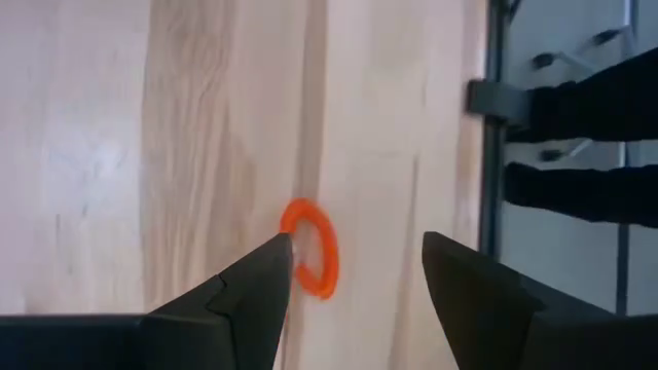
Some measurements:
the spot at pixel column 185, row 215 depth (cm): 19.2
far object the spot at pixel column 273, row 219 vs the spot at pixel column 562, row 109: spot at pixel column 562, row 109
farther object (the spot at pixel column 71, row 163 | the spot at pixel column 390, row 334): spot at pixel column 390, row 334
